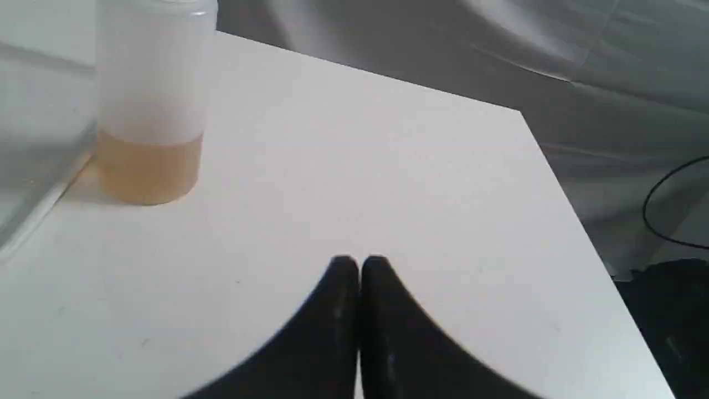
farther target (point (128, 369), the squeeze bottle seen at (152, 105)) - the squeeze bottle seen at (152, 105)
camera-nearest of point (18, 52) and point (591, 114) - point (18, 52)
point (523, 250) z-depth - 44.5 cm
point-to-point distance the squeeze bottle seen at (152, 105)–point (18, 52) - 24.8 cm
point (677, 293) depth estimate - 101.1 cm
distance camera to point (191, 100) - 34.0 cm
